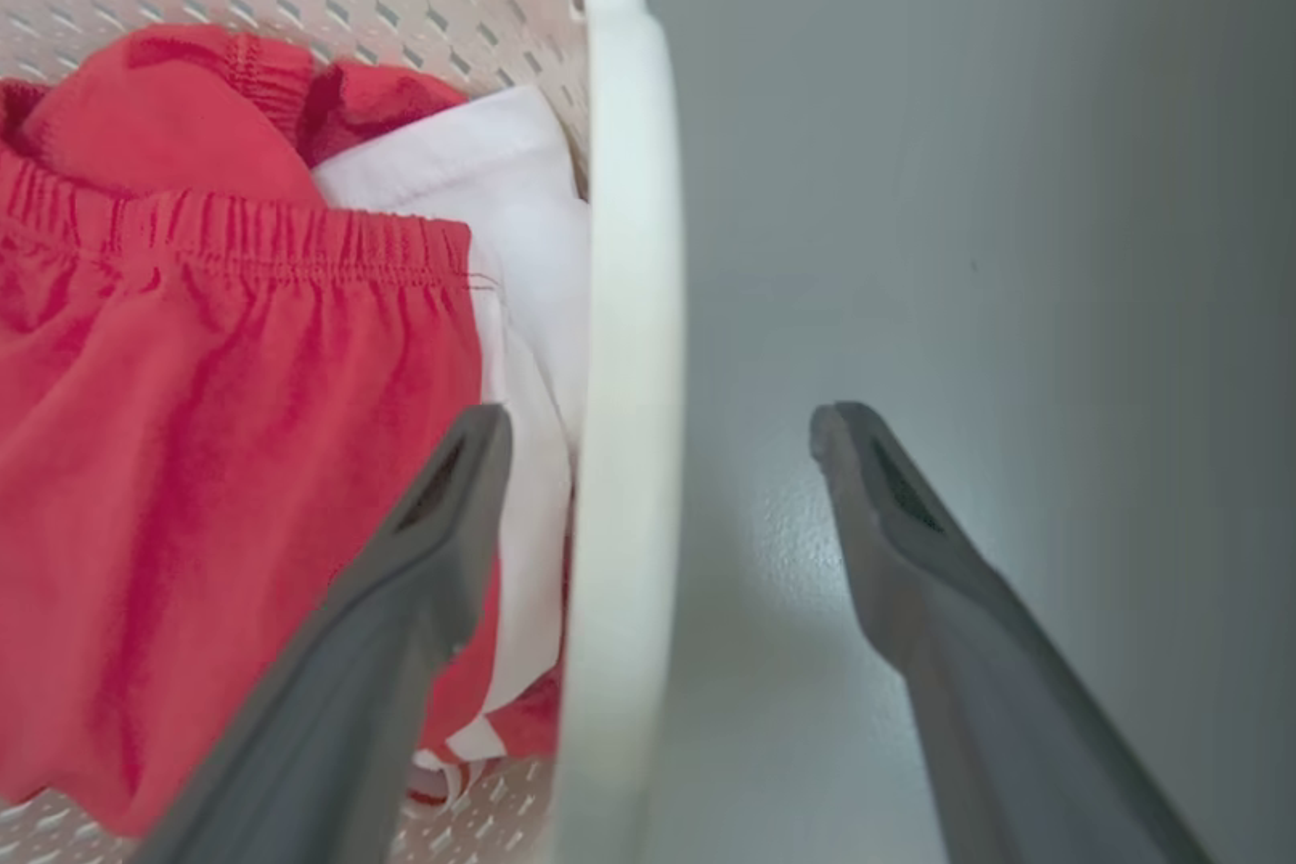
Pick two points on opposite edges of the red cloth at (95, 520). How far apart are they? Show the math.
Actual span ≈ 16.9 cm
Endpoints: (34, 792), (206, 28)
Span in the image = √((206 - 34)² + (792 - 28)²) = 783 px
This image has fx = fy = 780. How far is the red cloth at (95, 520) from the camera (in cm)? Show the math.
Distance = focal length · actual span / span in the image = 780 · 16.9 / 783 = 16.8 cm
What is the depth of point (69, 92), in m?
0.181
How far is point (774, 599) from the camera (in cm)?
21.2
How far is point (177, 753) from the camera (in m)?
0.148
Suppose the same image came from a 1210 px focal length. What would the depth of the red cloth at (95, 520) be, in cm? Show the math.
Distance = focal length · actual span / span in the image = 1210 · 16.9 / 783 = 26.1 cm
